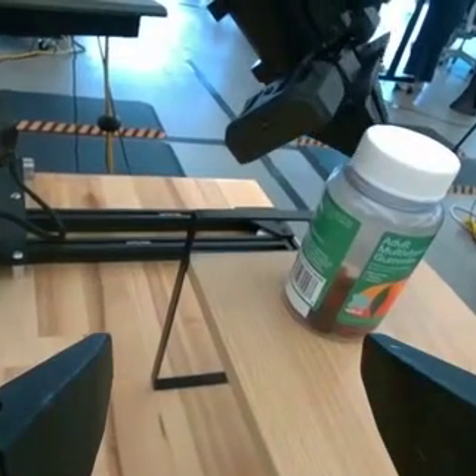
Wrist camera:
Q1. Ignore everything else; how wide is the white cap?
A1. 0.048 m

